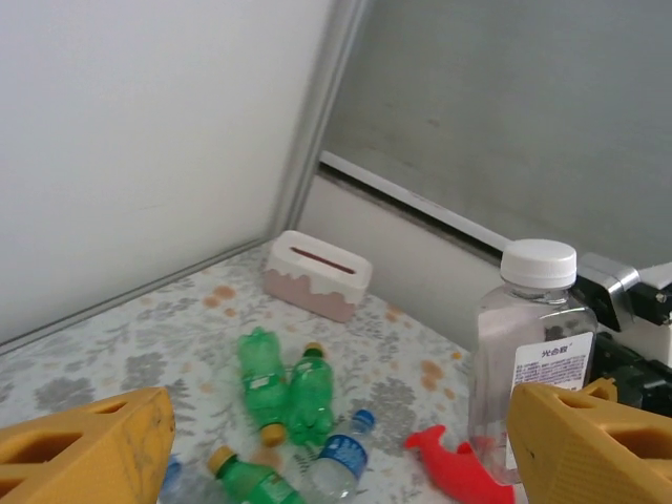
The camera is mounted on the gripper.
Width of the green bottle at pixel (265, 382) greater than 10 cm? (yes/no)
no
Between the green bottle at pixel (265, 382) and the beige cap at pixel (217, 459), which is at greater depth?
the green bottle
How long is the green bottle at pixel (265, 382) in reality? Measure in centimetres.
16.1 cm
